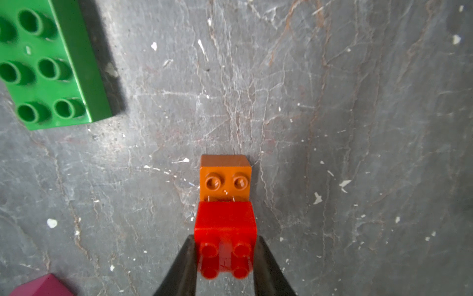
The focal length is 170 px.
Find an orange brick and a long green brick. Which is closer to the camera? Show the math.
Orange brick: pixel (225, 171), depth ≈ 9.9 cm
Long green brick: pixel (50, 74), depth ≈ 7.5 cm
Depths: 7.5 < 9.9
Closer to the camera: long green brick
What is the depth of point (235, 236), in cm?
8.5
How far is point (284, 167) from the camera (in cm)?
12.5
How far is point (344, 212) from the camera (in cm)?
14.5
